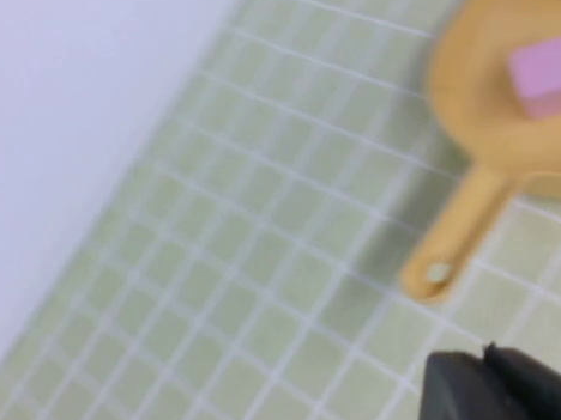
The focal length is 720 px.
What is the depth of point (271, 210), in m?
0.570
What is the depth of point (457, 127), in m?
0.512
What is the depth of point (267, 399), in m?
0.520
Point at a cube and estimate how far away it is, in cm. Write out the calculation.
Pixel: (544, 68)
Opposite edges: (537, 43), (556, 114)
Size in the image = sqrt((556 - 537)^2 + (114 - 43)^2) = 73 px
Physical size: about 4.8 cm
Distance = focal length * physical size / size in the image = 720 * 4.8 / 73 = 47.3 cm
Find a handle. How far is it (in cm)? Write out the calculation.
Pixel: (434, 265)
Opposite edges: (413, 297), (499, 173)
Size in the image = sqrt((499 - 413)^2 + (297 - 173)^2) = 151 px
Physical size: about 10.3 cm
Distance = focal length * physical size / size in the image = 720 * 10.3 / 151 = 49.1 cm
